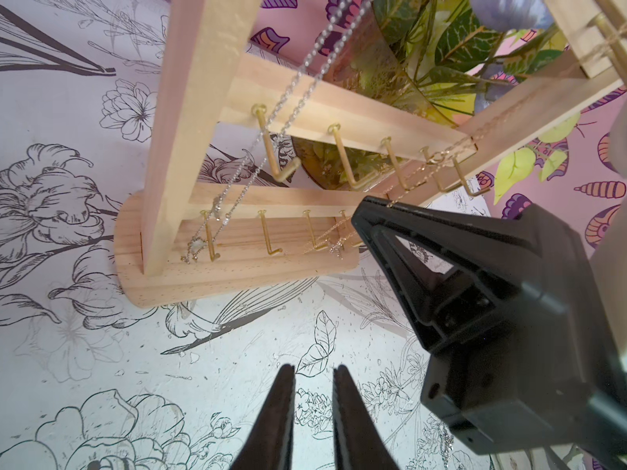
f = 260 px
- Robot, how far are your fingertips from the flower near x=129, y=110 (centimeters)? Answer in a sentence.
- The flower near x=129, y=110 lies roughly 28.2 centimeters from the fingertips.
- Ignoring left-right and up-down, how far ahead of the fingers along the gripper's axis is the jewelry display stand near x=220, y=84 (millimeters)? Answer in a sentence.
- The forward distance from the fingertips along the approach axis to the jewelry display stand near x=220, y=84 is 24 millimeters.
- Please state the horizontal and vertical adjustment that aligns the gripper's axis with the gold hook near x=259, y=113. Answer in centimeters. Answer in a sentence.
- The in-plane displacement from the gripper axis to the gold hook near x=259, y=113 amounts to 2.2 centimeters left and 8.0 centimeters up.
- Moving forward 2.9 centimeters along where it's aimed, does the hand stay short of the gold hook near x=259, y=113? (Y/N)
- Y
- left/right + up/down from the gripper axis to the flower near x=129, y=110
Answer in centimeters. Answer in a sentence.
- The alignment correction needed for the flower near x=129, y=110 in the gripper frame is 17.7 centimeters left and 7.1 centimeters up.
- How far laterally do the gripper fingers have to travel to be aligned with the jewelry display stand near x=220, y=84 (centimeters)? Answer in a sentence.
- To line the gripper up with the jewelry display stand near x=220, y=84, it needs to move 2.8 centimeters left.
